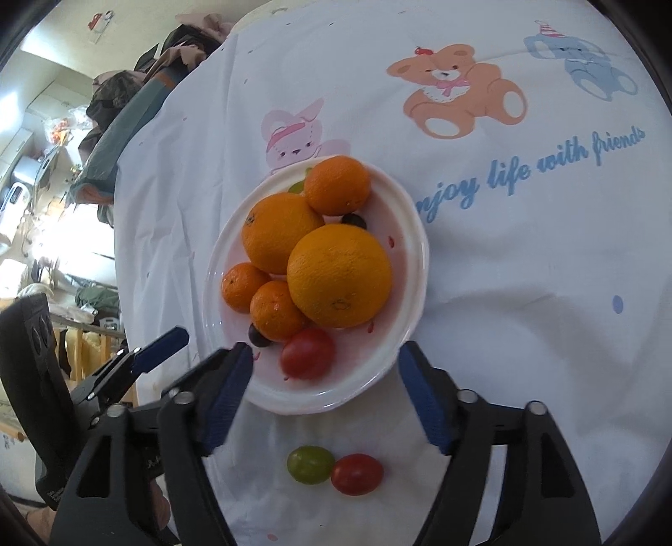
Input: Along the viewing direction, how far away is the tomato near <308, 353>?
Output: 15.6 cm
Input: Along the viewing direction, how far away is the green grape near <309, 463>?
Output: 14.1 cm
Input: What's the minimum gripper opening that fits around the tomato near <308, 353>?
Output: 3.5 cm
